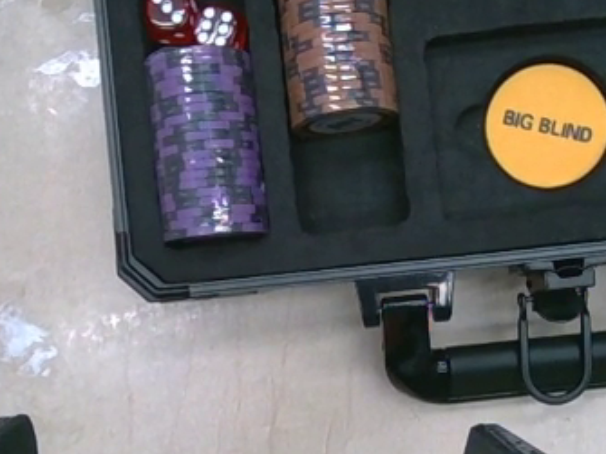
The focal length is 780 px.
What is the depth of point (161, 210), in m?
0.29
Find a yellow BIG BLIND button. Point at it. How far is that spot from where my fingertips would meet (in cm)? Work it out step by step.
Where the fingertips would meet: at (248, 435), depth ≈ 14.8 cm
Yellow BIG BLIND button: at (545, 116), depth ≈ 30.3 cm
Ahead = object depth - fingertip depth = 30.3 - 14.8 = 15.5 cm
Right of the fingertips ≈ 10.8 cm
Down from the fingertips ≈ -9.8 cm
Total distance = √(ahead² + right² + down²) = √(15.5² + 10.8² + (-9.8)²) = 21.3 cm
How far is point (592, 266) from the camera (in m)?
0.29
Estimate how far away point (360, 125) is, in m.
0.29
